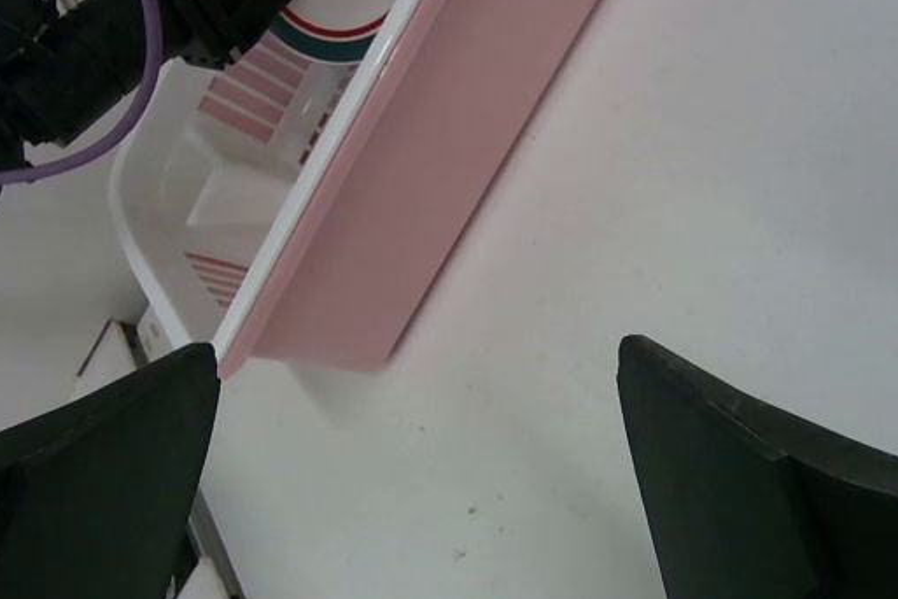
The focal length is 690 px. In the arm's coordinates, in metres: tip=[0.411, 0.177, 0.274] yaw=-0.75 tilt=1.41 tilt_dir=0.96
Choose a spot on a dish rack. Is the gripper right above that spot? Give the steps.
Dish rack: pixel (294, 197)
Where the gripper would land: (772, 493)
Offset right in the image ≈ -0.176 m
Offset up in the image ≈ 0.161 m
Image right, in the arm's axes = (cos(yaw), sin(yaw)) = (cos(-0.75), sin(-0.75)) = (0.732, -0.682)
Image up, in the arm's axes = (-sin(yaw), cos(yaw)) = (0.682, 0.732)
Move = offset right · image right + offset up · image up = -0.176 · (0.732, -0.682) + 0.161 · (0.682, 0.732) = (-0.019, 0.238) m
Goal = tip + move = (0.411, 0.177) + (-0.019, 0.238) = (0.392, 0.415) m
Length of the move = √((-0.019)² + 0.238²) = 0.239 m
Lined up (within 0.02 m)? 0.239 ≥ 0.02, so no
